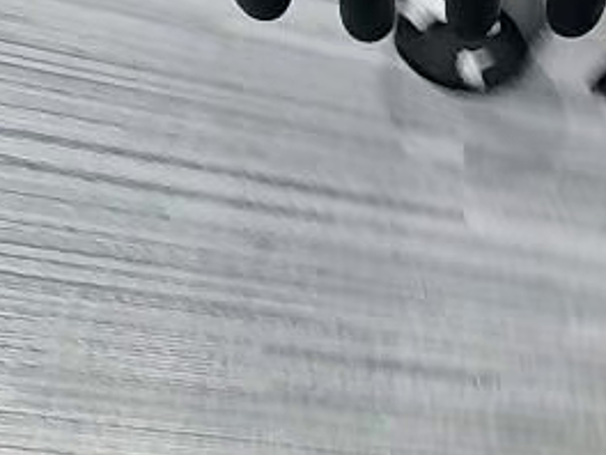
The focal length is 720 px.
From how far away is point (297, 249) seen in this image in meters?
0.670

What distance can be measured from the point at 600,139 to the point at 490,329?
0.298 meters

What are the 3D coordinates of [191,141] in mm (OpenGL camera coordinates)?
(-104, 83, -700)

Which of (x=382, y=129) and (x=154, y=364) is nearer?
(x=154, y=364)

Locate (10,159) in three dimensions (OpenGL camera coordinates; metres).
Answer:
(-0.246, 0.060, -0.655)

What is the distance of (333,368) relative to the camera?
62.7cm

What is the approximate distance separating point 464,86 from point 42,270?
47.0cm

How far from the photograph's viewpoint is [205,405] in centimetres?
59.3

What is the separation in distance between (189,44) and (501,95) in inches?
13.86

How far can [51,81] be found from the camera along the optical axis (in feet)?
2.291

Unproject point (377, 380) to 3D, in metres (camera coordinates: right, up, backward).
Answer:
(0.066, -0.132, -0.628)

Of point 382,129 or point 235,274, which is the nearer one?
point 235,274

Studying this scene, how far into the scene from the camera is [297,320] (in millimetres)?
639

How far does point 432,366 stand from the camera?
643 mm

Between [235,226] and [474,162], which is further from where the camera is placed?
[474,162]

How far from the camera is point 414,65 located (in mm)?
795

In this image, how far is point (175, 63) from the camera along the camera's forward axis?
2.417 feet

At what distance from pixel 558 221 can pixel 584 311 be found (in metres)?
0.100

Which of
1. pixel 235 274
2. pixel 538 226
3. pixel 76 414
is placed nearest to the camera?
pixel 76 414

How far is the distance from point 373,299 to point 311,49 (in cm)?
29.4

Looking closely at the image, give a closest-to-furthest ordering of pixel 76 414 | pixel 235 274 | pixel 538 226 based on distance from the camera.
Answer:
1. pixel 76 414
2. pixel 235 274
3. pixel 538 226

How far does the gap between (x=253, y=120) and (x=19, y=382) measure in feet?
1.012

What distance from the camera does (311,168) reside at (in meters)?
0.712
